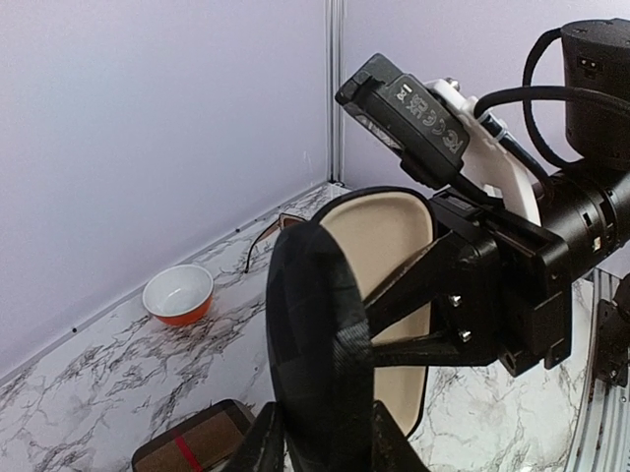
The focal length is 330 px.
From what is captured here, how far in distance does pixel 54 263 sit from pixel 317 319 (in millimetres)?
570

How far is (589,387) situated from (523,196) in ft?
1.503

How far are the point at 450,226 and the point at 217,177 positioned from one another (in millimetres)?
592

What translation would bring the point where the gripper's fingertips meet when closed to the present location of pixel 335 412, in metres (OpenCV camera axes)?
(0.002, -0.016, -0.027)

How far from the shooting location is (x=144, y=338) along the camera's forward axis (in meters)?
0.462

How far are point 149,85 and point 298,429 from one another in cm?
57.1

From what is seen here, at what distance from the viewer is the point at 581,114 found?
0.112 meters

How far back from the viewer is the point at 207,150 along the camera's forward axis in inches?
23.96

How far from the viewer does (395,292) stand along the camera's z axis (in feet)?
0.443

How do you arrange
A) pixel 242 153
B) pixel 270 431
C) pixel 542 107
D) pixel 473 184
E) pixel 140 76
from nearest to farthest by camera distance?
1. pixel 270 431
2. pixel 473 184
3. pixel 140 76
4. pixel 542 107
5. pixel 242 153

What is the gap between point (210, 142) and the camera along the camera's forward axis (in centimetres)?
60.6

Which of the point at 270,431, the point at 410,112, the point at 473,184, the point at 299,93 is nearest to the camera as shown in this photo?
the point at 270,431

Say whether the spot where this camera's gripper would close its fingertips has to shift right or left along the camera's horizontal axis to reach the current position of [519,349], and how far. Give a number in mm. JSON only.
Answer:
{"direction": "right", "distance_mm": 83}

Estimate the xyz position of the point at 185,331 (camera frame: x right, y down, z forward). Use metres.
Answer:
(-0.212, 0.139, 0.478)

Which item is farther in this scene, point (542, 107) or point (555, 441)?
point (542, 107)

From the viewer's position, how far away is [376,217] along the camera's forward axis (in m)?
0.133

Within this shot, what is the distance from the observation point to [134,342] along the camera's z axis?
45.5 centimetres

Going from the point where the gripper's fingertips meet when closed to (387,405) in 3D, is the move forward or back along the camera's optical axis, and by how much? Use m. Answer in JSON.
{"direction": "forward", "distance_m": 0.065}

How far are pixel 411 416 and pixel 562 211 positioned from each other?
135mm

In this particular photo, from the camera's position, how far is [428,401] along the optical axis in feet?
1.231

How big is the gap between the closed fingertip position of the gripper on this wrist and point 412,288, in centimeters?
6.2

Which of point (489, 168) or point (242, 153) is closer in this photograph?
point (489, 168)

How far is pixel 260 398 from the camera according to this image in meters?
0.388

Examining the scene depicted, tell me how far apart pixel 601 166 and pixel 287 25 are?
2.343ft

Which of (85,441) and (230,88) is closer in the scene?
(85,441)

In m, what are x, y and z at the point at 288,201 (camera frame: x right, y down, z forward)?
(-0.081, -0.105, 0.828)

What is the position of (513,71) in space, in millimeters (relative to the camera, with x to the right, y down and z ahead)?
(379, -339, 522)
